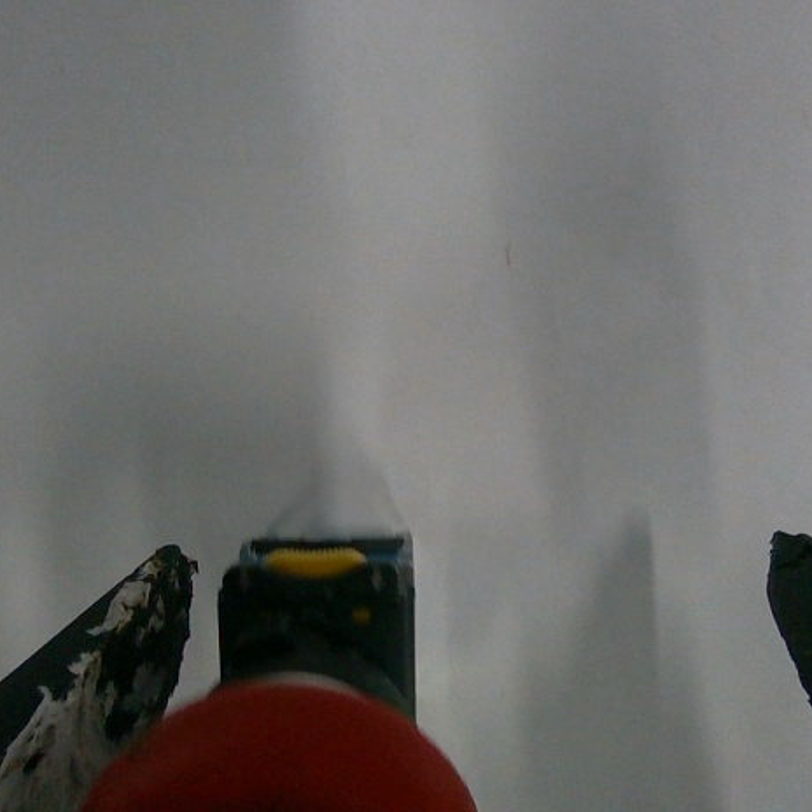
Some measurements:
Which side would I find the red button at (282,749) on relative to my fingers, left or right?
left
